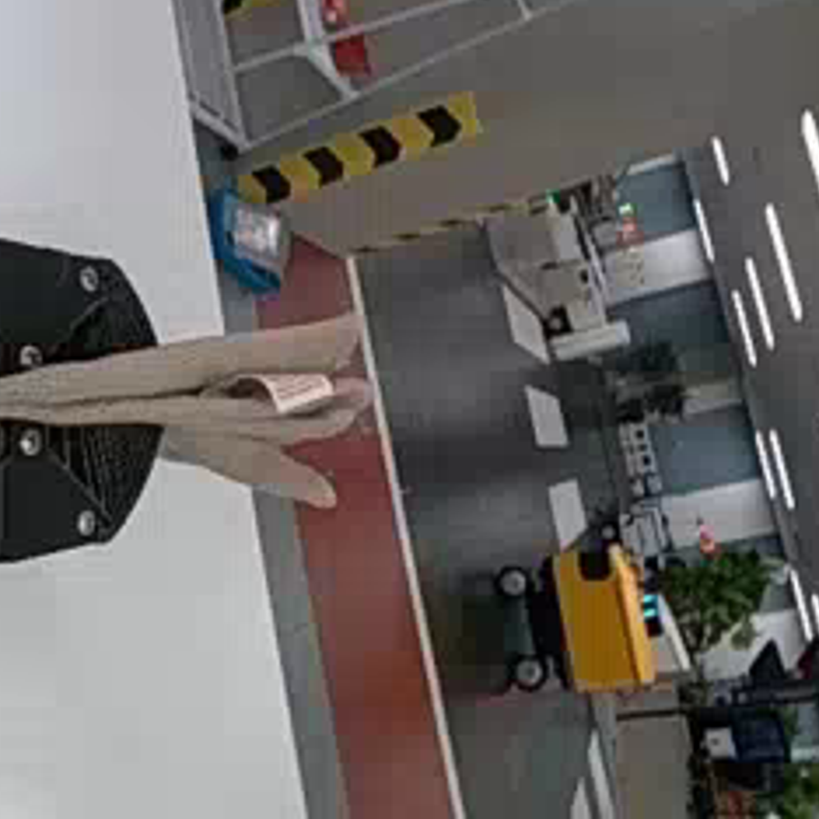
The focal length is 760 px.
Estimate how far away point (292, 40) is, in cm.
236.0
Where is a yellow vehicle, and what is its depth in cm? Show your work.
Position in the image: (582, 596)
Endpoints: (566, 555), (587, 690)
Size in pixels = √((587 − 566)² + (690 − 555)²) = 137 px
True size ≈ 70.1 cm
Distance = focal length × true size ÷ size in pixels = 760 × 70.1 ÷ 137 = 388.9 cm
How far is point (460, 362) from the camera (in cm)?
494.5
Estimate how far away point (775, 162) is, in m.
7.495
